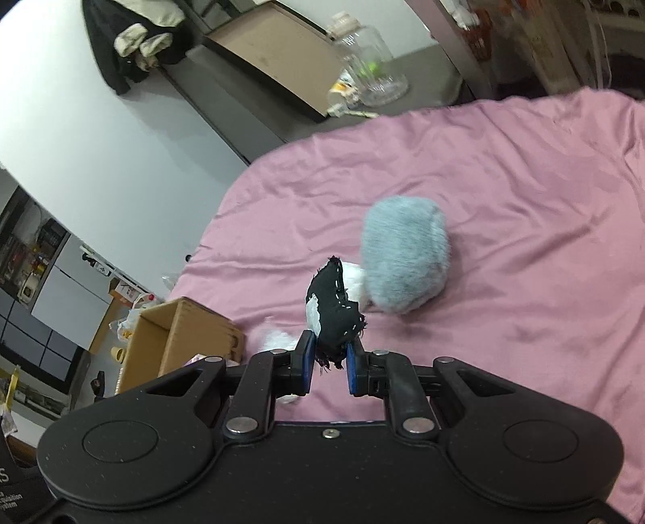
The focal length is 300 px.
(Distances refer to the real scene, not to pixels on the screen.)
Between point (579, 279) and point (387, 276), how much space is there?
159 millimetres

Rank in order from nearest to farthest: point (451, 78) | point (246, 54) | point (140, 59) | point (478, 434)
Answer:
1. point (478, 434)
2. point (451, 78)
3. point (246, 54)
4. point (140, 59)

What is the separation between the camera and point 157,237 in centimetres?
130.7

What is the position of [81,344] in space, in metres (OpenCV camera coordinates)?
(-2.108, 0.667, 1.817)

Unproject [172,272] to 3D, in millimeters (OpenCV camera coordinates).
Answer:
(-806, 35, 1378)

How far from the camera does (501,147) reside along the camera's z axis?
0.272 m

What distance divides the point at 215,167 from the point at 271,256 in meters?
1.334

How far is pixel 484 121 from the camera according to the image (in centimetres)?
30.4

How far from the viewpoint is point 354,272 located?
0.267 m

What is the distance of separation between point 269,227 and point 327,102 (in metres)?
0.446

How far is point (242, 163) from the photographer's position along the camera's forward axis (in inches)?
64.45

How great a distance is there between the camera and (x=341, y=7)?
0.665 metres

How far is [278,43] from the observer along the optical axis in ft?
2.242

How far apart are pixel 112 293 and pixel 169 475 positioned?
2.087 m

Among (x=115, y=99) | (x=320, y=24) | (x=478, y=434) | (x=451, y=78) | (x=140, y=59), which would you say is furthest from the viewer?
(x=115, y=99)

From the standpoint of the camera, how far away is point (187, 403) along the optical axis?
61 millimetres

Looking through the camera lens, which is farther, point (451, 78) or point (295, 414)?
point (451, 78)

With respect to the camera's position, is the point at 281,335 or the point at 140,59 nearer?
the point at 281,335

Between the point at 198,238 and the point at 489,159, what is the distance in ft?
4.876

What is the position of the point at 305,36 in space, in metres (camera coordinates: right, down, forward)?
(-0.080, -0.713, 0.733)

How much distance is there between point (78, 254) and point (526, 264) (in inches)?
105.59

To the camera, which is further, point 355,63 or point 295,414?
point 355,63

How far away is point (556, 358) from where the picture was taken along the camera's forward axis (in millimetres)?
159
